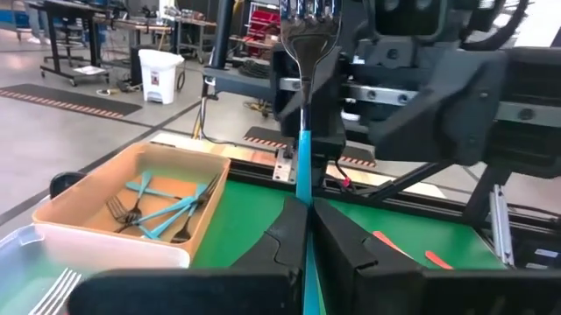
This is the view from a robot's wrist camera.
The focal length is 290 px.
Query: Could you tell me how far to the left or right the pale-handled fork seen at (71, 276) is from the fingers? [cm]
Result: left: 25.4
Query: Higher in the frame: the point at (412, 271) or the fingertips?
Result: The fingertips.
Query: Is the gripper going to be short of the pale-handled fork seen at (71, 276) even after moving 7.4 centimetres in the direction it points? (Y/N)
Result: Y.
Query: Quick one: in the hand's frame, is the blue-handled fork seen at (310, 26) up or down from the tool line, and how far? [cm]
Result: up: 6.6
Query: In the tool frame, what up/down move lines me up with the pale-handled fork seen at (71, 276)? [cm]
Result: down: 18.1
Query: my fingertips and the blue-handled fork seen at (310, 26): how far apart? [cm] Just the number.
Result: 6.7
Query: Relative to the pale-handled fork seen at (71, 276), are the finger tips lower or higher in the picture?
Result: Higher.
